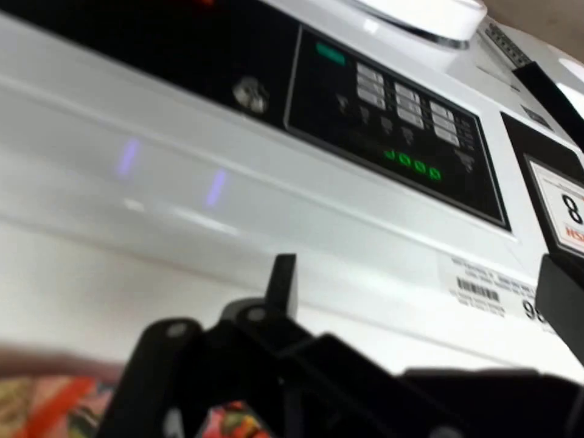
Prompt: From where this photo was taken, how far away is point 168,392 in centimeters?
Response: 9.0cm

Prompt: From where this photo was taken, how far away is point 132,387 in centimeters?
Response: 9.2cm

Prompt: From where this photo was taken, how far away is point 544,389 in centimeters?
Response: 8.7cm

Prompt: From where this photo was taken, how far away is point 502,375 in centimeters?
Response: 9.2cm

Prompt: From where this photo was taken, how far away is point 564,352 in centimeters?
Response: 26.3cm

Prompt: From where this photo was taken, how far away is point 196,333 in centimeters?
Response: 11.0cm

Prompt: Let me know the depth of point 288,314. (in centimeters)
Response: 12.8cm

